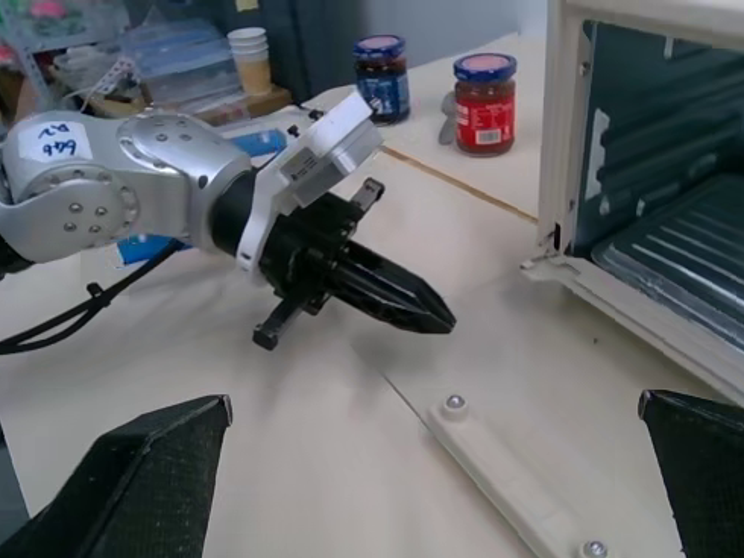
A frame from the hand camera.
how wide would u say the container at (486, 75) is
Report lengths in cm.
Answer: About 5.3 centimetres.
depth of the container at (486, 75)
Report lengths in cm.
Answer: About 52.5 centimetres.
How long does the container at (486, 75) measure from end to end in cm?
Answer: About 9.0 centimetres.
